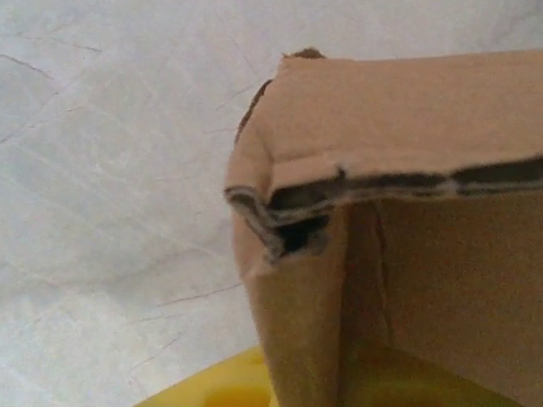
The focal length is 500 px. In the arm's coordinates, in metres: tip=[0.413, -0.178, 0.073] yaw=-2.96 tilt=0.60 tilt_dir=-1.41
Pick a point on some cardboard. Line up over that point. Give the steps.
Cardboard: pixel (505, 283)
Where the gripper would land: (317, 322)
Offset right in the image ≈ 0.047 m
Offset up in the image ≈ 0.012 m
Image right, in the arm's axes = (cos(yaw), sin(yaw)) = (cos(-2.96), sin(-2.96)) = (-0.984, -0.181)
Image up, in the arm's axes = (-sin(yaw), cos(yaw)) = (0.181, -0.984)
Move = offset right · image right + offset up · image up = 0.047 · (-0.984, -0.181) + 0.012 · (0.181, -0.984) = (-0.044, -0.020) m
New position = tip + move = (0.413, -0.178) + (-0.044, -0.020) = (0.369, -0.198) m
Length of the move = √((-0.044)² + (-0.020)²) = 0.048 m
Lined up before moving (within 0.02 m)? 0.048 ≥ 0.02, so no
